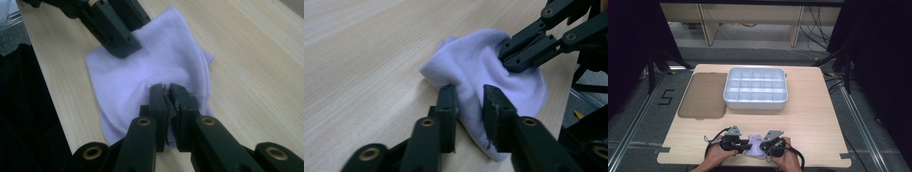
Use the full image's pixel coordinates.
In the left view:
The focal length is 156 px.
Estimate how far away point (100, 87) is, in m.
0.114
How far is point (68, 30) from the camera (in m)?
0.149
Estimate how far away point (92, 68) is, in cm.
13.0
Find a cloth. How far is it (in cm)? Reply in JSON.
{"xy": [158, 61], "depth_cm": 10.5}
